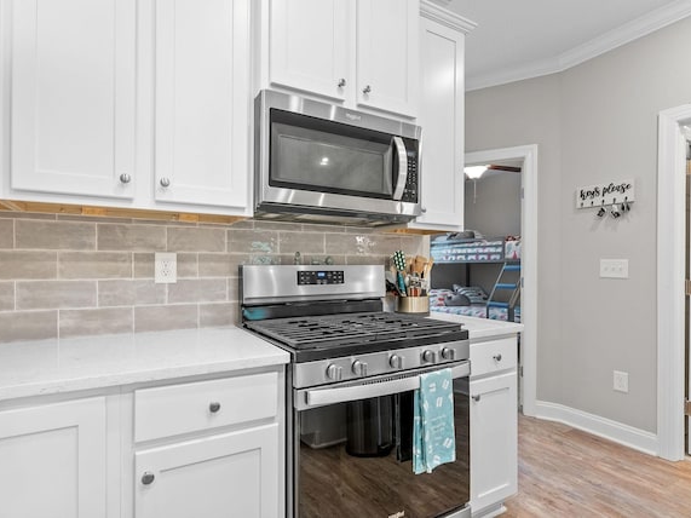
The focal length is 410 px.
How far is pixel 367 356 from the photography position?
1453mm

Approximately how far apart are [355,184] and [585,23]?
7.18ft

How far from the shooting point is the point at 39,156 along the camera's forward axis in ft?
4.07

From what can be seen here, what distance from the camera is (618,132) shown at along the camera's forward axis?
114 inches

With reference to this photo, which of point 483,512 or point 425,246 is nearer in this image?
point 483,512

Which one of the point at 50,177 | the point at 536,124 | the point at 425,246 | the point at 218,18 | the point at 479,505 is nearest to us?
the point at 50,177

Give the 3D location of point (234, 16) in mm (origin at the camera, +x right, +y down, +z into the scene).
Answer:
(-425, -924, 1557)

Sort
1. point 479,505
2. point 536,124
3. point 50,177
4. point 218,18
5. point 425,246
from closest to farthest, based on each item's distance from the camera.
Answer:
point 50,177
point 218,18
point 479,505
point 425,246
point 536,124

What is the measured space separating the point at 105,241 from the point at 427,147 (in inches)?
61.0

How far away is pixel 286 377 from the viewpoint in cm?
137

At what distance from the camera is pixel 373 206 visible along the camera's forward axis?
1.85m

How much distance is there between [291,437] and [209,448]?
0.26 metres

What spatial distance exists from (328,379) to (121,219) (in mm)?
1039

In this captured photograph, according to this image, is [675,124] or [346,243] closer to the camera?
[346,243]

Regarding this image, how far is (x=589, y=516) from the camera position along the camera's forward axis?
2.03m

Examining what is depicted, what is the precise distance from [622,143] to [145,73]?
297 centimetres

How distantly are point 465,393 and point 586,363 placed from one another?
1.83 m

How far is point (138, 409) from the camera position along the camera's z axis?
1.13 meters

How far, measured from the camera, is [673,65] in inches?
104

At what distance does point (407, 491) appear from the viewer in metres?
1.60

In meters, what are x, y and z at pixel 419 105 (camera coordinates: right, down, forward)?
(0.36, -0.76, 2.06)

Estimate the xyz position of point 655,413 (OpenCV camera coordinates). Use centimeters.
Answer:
(197, 98, 271)

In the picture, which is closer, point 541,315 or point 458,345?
point 458,345
